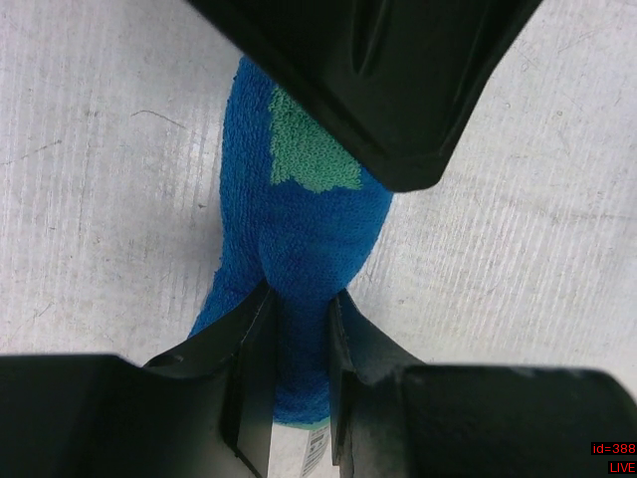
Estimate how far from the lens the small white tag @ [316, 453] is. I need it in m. 0.196 m
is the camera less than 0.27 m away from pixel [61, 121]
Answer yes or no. Yes
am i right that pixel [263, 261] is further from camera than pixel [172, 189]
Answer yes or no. No
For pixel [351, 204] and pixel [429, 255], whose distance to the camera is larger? Pixel [429, 255]
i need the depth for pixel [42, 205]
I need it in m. 0.153 m
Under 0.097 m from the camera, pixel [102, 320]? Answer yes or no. No
